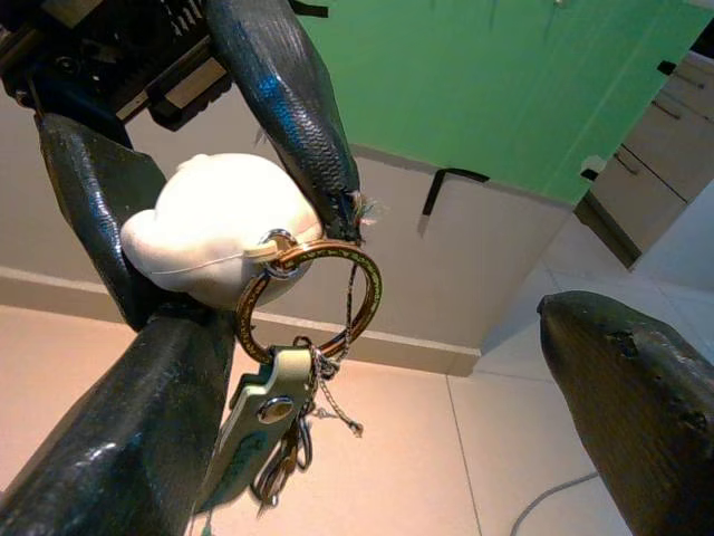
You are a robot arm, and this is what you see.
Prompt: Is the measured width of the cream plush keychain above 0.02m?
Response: Yes

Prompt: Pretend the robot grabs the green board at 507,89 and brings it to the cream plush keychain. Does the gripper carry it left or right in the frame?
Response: Left

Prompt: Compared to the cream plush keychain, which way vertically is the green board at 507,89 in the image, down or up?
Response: Up

